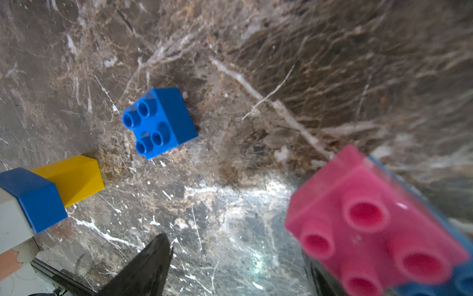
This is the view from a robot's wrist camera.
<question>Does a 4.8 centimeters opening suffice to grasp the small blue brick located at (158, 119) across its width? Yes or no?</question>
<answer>yes</answer>
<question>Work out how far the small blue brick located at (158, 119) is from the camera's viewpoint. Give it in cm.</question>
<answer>9.3 centimeters</answer>
